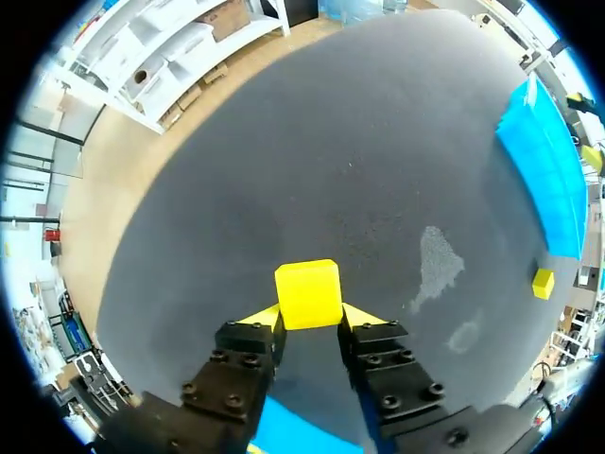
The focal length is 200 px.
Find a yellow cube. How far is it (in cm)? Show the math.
Position in the image: (307, 286)
Endpoints: (279, 298), (339, 291)
Apparent size = sqrt((339 - 279)**2 + (298 - 291)**2) = 60 px
True size ~ 3.1 cm
Distance from the camera = focal length * true size / apparent size = 200 * 3.1 / 60 = 10.3 cm
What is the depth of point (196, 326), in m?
0.160
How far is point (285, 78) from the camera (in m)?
0.152
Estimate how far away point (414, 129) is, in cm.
14.7
